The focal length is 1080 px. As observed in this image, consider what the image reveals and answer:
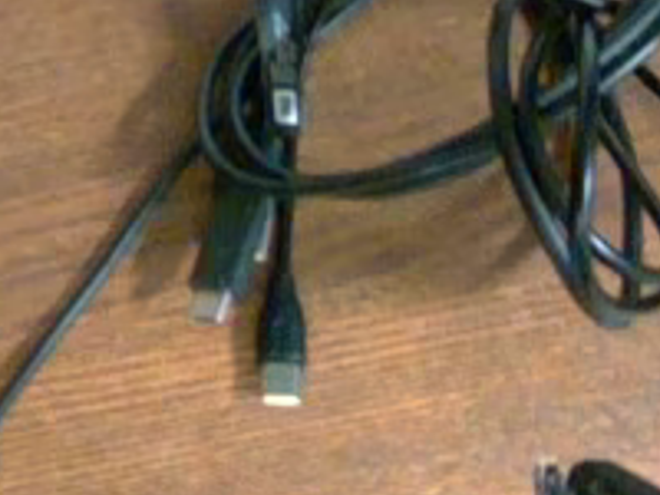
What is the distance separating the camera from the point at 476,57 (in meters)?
0.279

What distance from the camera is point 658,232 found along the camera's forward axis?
0.890 ft

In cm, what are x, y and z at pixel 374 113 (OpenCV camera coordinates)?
(1.0, -3.2, 26.7)

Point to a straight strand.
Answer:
(54, 334)

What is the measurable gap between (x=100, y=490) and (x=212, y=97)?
9.2 centimetres

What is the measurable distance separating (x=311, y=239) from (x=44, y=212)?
6.1cm

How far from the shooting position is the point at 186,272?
0.243 m

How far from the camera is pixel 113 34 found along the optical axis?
0.259m

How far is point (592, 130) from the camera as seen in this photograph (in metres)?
0.206

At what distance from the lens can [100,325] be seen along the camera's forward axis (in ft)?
0.769

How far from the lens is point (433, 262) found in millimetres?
258

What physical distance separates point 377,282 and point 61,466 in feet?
0.268

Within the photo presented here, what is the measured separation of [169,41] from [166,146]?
1.13 inches

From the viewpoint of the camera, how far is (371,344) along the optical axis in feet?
0.813

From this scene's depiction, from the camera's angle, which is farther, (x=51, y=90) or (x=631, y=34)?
(x=51, y=90)

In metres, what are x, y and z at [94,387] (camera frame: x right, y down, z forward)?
(-0.050, 0.030, 0.230)
